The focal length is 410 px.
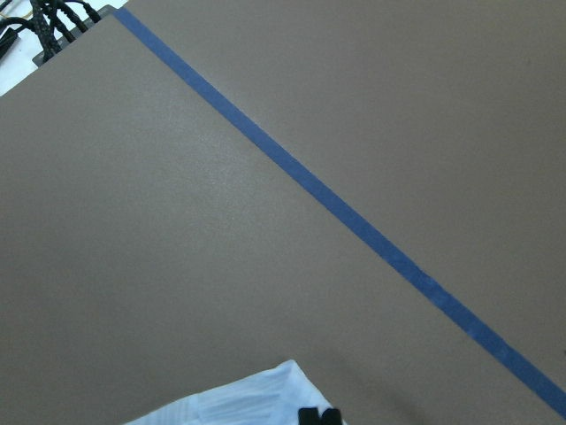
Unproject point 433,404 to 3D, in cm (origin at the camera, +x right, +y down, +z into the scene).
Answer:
(7.1, 9.2, 19.4)

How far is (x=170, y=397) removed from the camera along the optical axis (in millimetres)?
202

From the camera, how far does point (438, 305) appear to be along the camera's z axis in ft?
0.69

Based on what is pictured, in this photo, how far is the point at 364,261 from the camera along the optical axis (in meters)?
0.22

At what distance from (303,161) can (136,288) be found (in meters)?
0.12

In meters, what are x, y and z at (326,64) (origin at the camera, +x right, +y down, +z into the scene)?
(0.028, -0.096, 0.267)

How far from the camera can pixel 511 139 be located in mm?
240

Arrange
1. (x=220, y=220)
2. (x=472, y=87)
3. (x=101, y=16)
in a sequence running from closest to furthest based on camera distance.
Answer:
1. (x=220, y=220)
2. (x=472, y=87)
3. (x=101, y=16)

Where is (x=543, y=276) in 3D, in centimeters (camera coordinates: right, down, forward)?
(13.5, 3.4, 21.2)

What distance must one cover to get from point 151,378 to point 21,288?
3.60 inches

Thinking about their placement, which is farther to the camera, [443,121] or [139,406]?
[443,121]

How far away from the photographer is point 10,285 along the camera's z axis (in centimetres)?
22.7

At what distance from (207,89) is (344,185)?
0.11 meters

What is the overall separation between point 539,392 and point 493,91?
17.1 cm

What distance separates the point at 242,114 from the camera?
10.12 inches

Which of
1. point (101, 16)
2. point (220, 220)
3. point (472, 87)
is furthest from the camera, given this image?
point (101, 16)

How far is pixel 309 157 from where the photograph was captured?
0.24 metres

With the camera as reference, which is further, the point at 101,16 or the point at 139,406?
the point at 101,16

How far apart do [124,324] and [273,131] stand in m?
0.14

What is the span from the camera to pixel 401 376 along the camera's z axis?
19.9 cm

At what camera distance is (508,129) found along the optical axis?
9.57 inches

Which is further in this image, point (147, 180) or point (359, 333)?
point (147, 180)

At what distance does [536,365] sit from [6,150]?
1.065ft
